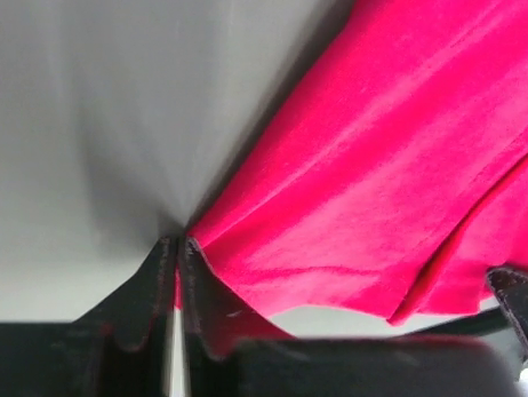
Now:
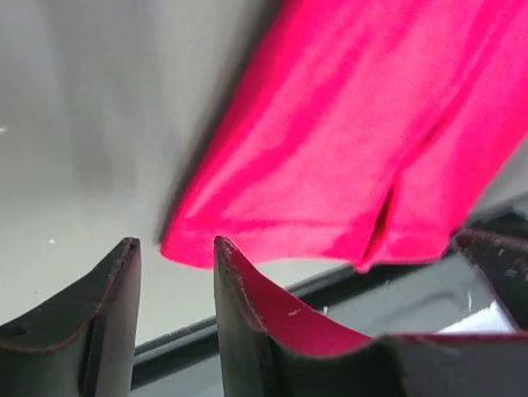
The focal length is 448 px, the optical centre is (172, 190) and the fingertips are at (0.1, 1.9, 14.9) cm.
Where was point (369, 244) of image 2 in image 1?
[406, 297]
